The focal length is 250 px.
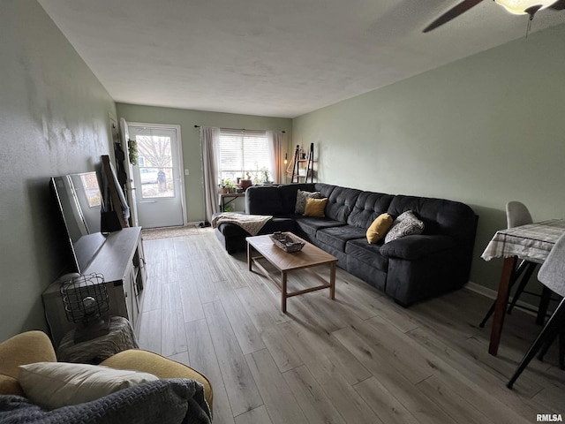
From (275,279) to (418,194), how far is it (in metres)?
2.12

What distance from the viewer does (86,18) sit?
1.84 m

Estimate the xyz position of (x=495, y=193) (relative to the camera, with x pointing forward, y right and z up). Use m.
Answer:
(2.47, 2.11, 0.18)

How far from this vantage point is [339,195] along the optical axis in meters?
4.08

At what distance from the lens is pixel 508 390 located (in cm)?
148

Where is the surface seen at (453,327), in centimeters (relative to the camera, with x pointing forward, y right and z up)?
(205, 141, -95)

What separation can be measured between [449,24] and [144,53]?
270cm

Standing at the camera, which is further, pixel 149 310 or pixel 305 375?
pixel 149 310

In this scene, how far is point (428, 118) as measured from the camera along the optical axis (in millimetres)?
3008

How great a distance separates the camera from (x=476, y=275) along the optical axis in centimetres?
266

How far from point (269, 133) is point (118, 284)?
4.92m

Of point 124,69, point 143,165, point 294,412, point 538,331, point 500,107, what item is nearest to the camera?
point 294,412

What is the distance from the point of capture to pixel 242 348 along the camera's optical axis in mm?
1838

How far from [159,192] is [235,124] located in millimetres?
2159

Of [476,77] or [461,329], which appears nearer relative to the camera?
[461,329]

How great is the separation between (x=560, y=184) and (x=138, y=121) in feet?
19.2

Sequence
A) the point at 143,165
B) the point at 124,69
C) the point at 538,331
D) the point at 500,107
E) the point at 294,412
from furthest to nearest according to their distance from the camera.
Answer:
the point at 143,165, the point at 124,69, the point at 500,107, the point at 538,331, the point at 294,412

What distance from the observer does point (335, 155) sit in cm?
467

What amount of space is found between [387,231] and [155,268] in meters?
2.87

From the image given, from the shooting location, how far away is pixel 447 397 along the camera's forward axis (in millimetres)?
1439

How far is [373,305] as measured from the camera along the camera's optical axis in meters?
2.39

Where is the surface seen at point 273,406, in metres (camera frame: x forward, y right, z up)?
(1.40, -0.05, -1.09)
